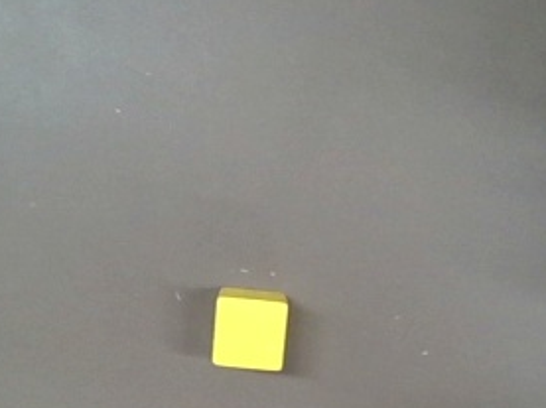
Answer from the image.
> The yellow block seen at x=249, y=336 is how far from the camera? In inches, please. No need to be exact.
21
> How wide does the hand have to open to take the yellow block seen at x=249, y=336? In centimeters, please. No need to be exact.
5
